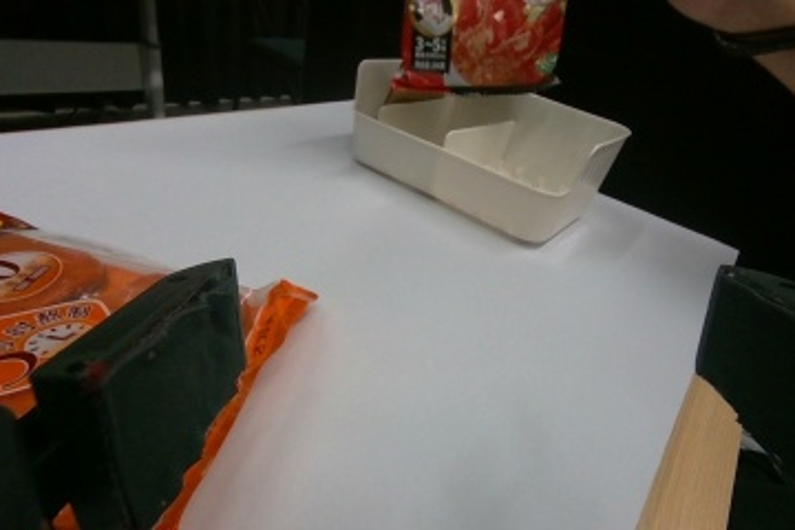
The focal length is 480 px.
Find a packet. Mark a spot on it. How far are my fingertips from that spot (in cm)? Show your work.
Where the fingertips would meet: pixel (467, 297), depth ≈ 11.4 cm
Packet: pixel (478, 38), depth ≈ 40.1 cm
Ahead = object depth − fingertip depth = 40.1 − 11.4 = 28.7 cm
Right of the fingertips ≈ 3.4 cm
Down from the fingertips ≈ -19.8 cm
Total distance = √(ahead² + right² + down²) = √(28.7² + 3.4² + (-19.8)²) = 35.0 cm
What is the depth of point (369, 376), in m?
0.242
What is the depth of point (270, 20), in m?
2.326
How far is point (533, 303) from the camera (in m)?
0.330
